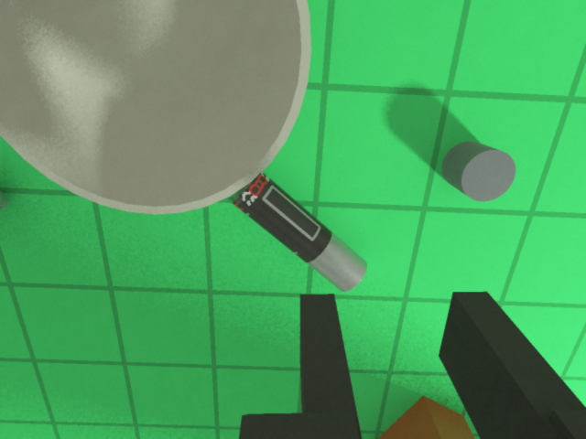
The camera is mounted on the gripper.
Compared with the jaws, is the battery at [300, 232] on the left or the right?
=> Left
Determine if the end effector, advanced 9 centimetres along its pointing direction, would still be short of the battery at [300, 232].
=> Nope
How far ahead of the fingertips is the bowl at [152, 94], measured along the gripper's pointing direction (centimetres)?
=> 6.6 centimetres
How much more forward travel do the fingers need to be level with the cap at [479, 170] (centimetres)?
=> 4.9 centimetres
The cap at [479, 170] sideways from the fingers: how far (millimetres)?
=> Right 44 millimetres
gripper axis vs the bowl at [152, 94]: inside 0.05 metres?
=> Nope
